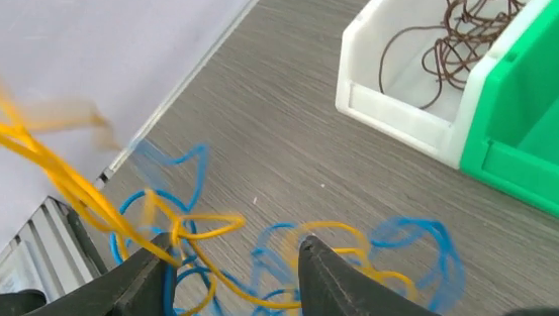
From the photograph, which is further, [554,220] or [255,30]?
[255,30]

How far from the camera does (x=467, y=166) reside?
0.297m

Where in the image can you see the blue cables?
(444,246)

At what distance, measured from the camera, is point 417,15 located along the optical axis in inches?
15.15

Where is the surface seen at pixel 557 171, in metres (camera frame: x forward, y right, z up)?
(0.260, 0.157, -0.008)

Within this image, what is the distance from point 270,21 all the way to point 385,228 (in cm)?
31.8

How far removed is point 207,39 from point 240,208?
34.4 cm

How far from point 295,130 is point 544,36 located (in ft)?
0.720

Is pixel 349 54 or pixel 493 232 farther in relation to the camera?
pixel 349 54

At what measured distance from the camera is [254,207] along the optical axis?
413 millimetres

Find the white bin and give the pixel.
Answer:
(387, 96)

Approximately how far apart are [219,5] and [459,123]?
1.525 ft

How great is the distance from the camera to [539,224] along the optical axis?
0.956 feet

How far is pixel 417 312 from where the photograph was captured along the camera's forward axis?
0.266 feet

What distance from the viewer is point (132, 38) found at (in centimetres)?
59.7

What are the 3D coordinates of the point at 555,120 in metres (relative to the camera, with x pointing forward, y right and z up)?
(0.318, 0.189, 0.025)

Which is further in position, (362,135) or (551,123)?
(362,135)

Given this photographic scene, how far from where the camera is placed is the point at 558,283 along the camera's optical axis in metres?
0.269

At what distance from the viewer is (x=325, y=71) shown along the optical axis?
0.457m
